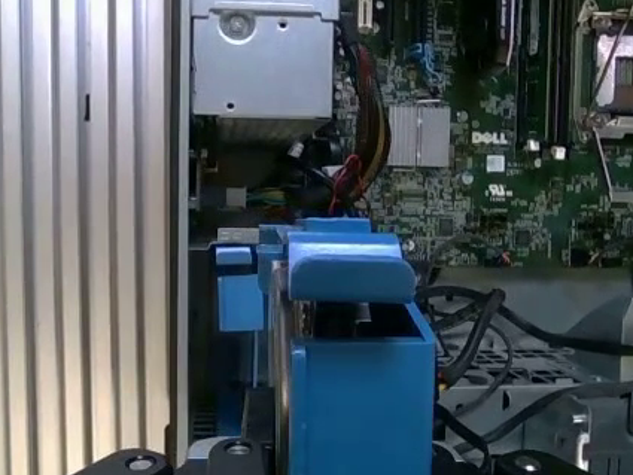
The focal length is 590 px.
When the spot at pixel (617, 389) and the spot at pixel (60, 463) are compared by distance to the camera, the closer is the spot at pixel (617, 389).
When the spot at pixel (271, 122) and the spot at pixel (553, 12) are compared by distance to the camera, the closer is the spot at pixel (271, 122).
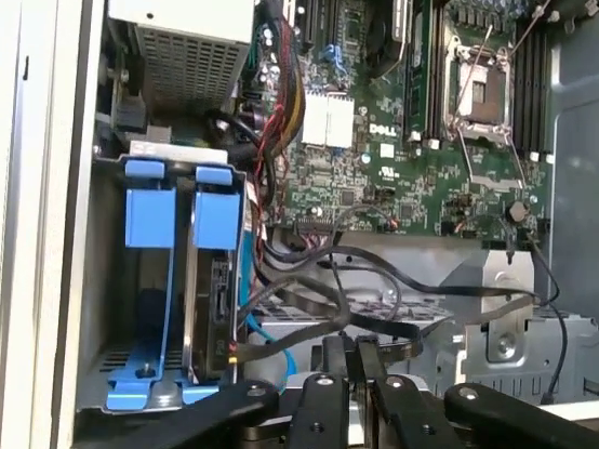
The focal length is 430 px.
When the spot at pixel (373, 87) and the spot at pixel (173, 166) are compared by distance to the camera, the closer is the spot at pixel (173, 166).
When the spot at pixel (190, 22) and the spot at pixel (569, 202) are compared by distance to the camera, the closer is the spot at pixel (190, 22).
